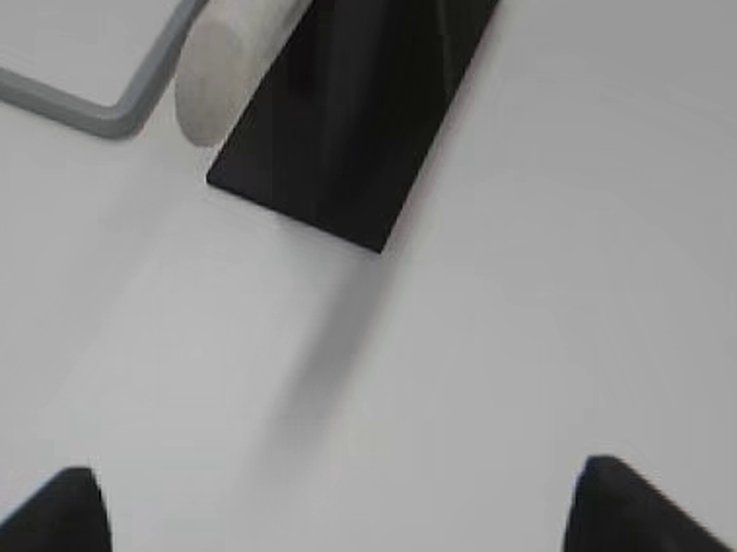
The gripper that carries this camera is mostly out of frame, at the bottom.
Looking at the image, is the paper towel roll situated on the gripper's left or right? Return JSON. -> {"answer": "left"}
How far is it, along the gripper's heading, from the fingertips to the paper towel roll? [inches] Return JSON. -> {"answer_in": 5.9}
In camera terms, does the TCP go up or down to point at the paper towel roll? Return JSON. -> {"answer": "up"}
